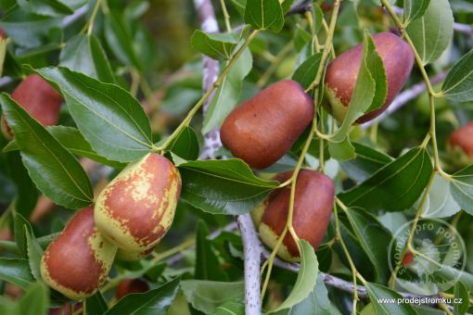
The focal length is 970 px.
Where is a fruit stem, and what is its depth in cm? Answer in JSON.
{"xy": [206, 94], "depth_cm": 38.3}
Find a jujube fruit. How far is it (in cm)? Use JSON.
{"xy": [139, 204], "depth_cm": 34.0}
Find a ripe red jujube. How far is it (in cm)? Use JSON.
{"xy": [268, 123], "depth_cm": 37.3}
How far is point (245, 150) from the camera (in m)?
0.37
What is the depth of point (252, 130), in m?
0.37
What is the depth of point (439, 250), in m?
0.44
